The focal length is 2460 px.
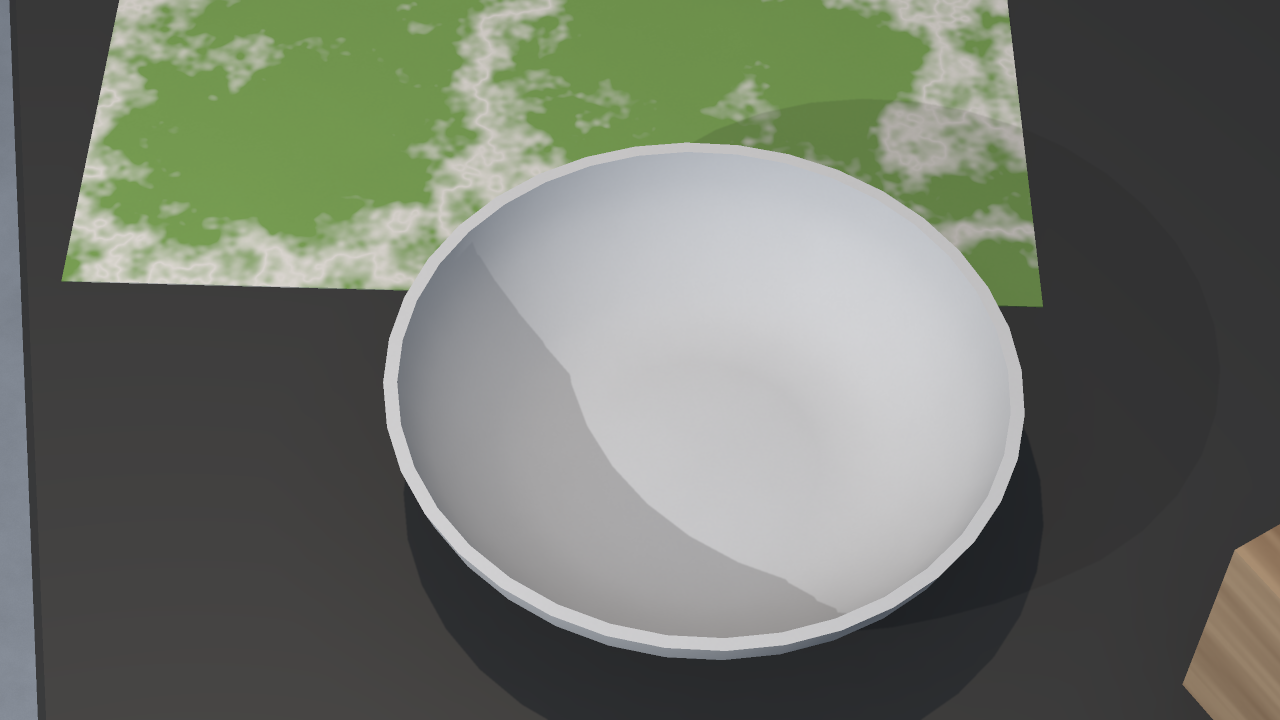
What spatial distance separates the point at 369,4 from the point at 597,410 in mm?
150

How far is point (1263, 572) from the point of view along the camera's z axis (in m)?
0.483

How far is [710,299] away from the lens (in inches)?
22.84

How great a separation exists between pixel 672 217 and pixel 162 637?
0.154 metres

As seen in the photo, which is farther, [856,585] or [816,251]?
[816,251]

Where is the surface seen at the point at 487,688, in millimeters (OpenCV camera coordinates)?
(-32, 70, 522)

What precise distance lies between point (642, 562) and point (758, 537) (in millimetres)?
27

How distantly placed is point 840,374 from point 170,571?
15.9 cm

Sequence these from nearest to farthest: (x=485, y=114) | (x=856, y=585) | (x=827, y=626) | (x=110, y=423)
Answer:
(x=827, y=626)
(x=856, y=585)
(x=110, y=423)
(x=485, y=114)

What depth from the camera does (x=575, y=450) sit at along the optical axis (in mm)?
556

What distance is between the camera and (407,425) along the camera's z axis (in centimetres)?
52.7

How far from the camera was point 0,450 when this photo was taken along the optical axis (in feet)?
5.443

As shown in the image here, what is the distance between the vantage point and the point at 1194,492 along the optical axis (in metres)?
0.559

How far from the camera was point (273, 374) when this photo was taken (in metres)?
0.572

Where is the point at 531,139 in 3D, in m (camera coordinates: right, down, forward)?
(-0.027, -0.056, 0.621)

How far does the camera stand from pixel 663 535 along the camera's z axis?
21.34 inches

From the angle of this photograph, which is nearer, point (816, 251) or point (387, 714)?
point (387, 714)
